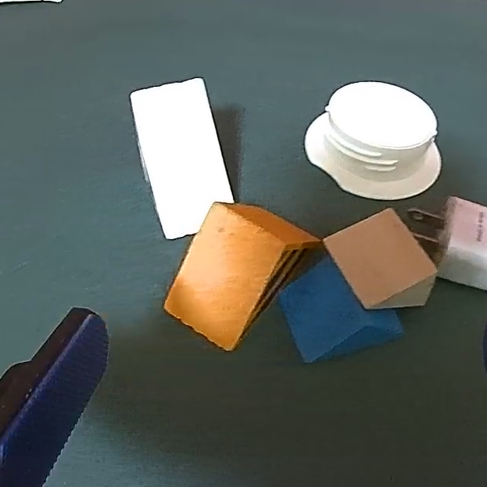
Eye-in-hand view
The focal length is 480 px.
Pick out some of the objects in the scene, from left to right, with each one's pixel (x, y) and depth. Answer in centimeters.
white rectangular block: [182, 160]; 18.6 cm
orange wooden block: [241, 255]; 15.4 cm
blue block: [325, 318]; 15.4 cm
white plastic cap: [375, 140]; 20.6 cm
brown wooden cube: [384, 266]; 15.5 cm

